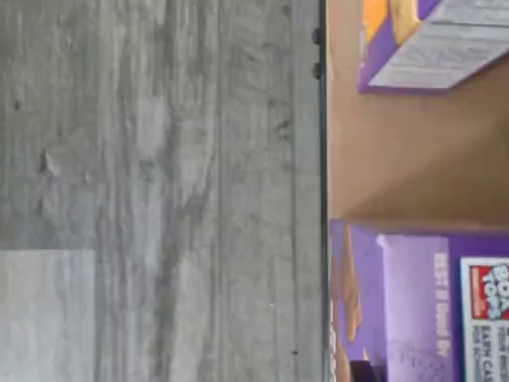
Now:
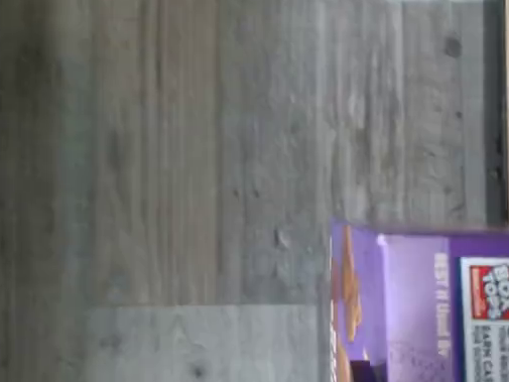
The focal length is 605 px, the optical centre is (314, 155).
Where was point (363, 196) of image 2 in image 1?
[162, 109]
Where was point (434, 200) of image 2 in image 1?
[254, 115]
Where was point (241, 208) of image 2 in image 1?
out of view
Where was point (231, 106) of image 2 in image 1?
out of view
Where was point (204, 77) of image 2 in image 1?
out of view
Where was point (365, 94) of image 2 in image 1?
out of view
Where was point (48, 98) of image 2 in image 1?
out of view
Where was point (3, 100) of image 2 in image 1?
out of view
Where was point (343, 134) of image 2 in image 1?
[136, 30]
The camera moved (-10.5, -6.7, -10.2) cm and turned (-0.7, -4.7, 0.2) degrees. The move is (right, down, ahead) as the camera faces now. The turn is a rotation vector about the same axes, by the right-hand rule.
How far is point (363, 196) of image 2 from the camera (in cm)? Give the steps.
Match in image 1: (162, 109)
Lens distortion: small
With the camera's turn undone = (162, 109) rotated by (0.7, 4.7, -0.2) degrees = (214, 103)
Disparity in x = 214 − 363 = -149 px
Pixels from centre = 214 − 314 = -100 px
Depth = (focal length × move right − pixels from centre × move ahead) / disparity = (605 × (-10.5) − (-100) × (-10.2)) / (-149) = (-6352.5 − 1020) / (-149) = -7372.5 / (-149) = 49.5 cm
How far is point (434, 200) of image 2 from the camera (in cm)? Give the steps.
Match in image 1: (254, 115)
Lens distortion: small
With the camera's turn undone = (254, 115) rotated by (0.7, 4.7, -0.2) degrees = (304, 108)
Disparity in x = 304 − 434 = -130 px
Pixels from centre = 304 − 314 = -10 px
Depth = (focal length × move right − pixels from centre × move ahead) / disparity = (605 × (-10.5) − (-10) × (-10.2)) / (-130) = (-6352.5 − 102) / (-130) = -6454.5 / (-130) = 49.6 cm
